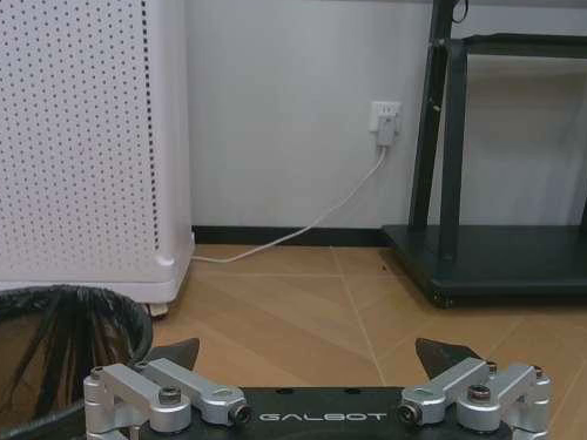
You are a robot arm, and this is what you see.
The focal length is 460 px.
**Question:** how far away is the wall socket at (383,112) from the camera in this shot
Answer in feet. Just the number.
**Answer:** 4.3

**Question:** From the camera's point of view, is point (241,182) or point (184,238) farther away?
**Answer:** point (241,182)

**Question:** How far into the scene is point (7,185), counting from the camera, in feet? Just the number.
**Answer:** 2.7

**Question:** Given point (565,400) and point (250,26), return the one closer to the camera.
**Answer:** point (565,400)

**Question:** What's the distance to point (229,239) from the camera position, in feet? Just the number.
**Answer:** 4.6

